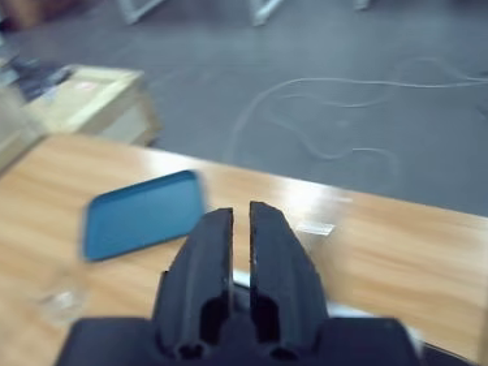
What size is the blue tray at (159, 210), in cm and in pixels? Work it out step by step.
Physical size ≈ 22.5 cm
Edges: (85, 232), (201, 197)
Apparent size = √((201 - 85)² + (232 - 197)²) = 121 px
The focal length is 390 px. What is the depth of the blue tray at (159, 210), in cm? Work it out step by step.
Distance from the camera = focal length · physical size / apparent size = 390 · 22.5 / 121 = 72.5 cm
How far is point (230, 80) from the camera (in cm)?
248.8
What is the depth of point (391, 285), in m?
0.532
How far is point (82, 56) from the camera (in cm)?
320.9
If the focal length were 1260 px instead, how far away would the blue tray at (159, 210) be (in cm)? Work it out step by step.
Distance from the camera = focal length · physical size / apparent size = 1260 · 22.5 / 121 = 234.3 cm
